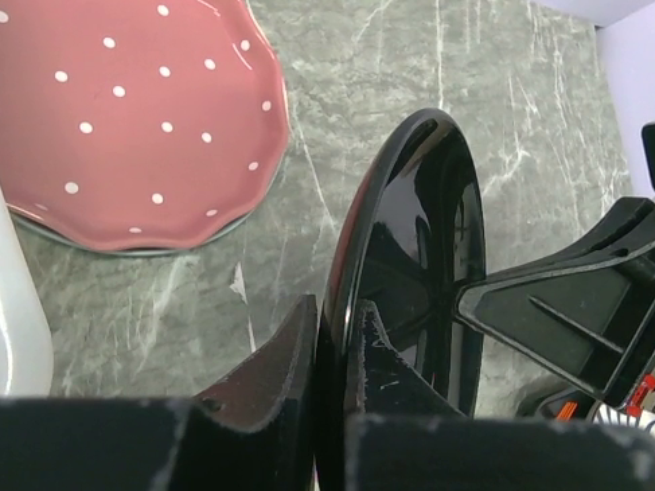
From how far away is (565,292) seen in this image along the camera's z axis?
23.1cm

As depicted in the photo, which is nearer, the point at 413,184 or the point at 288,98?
the point at 413,184

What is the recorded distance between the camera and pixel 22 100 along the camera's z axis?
27.8cm

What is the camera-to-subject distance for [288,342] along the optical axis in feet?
0.350

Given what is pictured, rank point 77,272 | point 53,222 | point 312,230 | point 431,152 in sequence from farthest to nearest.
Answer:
point 312,230 → point 77,272 → point 53,222 → point 431,152

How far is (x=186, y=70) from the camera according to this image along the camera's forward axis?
0.333 metres

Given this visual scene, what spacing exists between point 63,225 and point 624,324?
27.1 cm

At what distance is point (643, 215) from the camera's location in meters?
0.252

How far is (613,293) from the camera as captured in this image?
23.3 cm

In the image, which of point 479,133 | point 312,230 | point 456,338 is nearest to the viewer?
point 456,338

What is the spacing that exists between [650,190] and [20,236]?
2.520ft

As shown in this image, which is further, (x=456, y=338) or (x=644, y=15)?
(x=644, y=15)

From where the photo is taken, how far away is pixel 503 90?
0.559 metres

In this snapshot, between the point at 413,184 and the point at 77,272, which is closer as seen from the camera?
the point at 413,184

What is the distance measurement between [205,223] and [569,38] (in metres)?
0.588

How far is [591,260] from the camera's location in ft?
0.764

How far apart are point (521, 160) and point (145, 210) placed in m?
0.406

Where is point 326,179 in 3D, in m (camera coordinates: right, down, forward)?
(-0.001, -0.050, 0.403)

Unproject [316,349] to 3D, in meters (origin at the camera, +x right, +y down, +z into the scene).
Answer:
(-0.002, 0.021, 0.109)

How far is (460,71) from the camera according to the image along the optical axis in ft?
1.711

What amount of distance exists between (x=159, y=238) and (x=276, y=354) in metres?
0.211

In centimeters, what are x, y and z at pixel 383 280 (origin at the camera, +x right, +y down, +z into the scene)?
(2.0, 1.2, 18.5)

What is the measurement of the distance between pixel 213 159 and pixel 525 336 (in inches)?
8.32
